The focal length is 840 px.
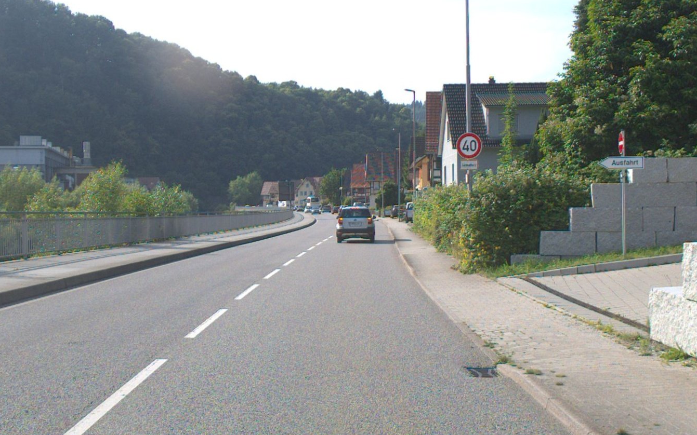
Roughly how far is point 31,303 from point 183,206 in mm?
24261

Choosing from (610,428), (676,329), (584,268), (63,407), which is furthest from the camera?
(584,268)

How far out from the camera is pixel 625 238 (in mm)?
17218

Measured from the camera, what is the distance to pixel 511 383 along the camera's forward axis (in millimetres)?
7629

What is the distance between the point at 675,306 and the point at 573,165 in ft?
36.4

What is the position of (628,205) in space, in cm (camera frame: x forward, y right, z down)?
(1824, 605, -26)

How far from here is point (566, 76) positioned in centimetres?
2236

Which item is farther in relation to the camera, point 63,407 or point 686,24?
point 686,24

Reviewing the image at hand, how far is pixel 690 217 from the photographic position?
709 inches

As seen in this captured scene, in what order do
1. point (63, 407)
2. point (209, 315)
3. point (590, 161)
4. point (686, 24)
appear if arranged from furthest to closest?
1. point (590, 161)
2. point (686, 24)
3. point (209, 315)
4. point (63, 407)

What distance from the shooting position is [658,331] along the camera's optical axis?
8.77 meters

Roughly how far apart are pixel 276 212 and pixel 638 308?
225 feet

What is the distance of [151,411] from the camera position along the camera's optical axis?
251 inches

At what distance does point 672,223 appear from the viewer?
711 inches

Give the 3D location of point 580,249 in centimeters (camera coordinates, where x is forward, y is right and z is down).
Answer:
(1836, 505, 68)

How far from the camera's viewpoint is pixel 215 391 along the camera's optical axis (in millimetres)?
7049

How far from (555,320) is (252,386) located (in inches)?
203

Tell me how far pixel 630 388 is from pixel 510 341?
2.92 metres

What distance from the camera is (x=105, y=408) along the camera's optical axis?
647 centimetres

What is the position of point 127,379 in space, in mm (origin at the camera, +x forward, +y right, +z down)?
(7590, -2004, 1398)

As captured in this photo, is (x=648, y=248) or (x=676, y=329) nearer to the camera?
(x=676, y=329)

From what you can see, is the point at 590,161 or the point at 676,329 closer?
the point at 676,329

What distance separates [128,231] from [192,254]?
14.5 ft
